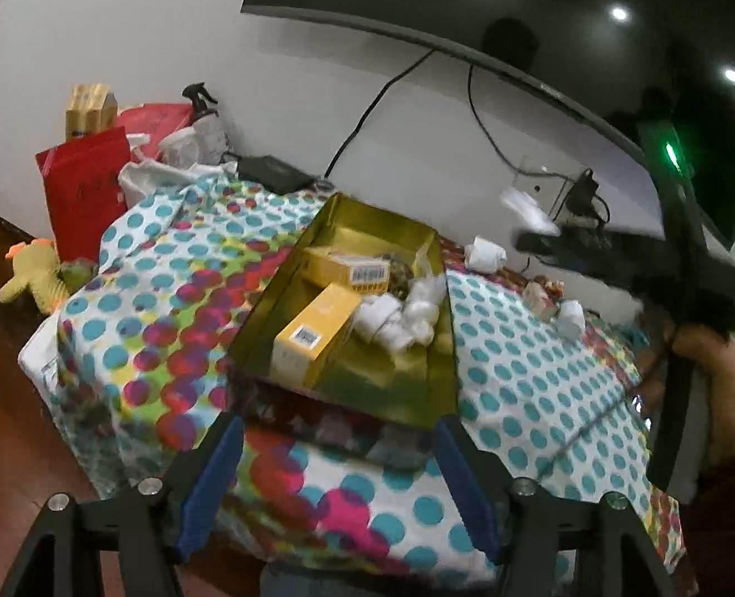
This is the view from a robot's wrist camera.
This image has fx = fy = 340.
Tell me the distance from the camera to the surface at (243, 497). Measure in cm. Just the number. 18.1
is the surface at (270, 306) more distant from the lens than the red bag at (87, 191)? No.
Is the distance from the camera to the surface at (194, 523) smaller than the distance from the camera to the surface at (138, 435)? Yes.
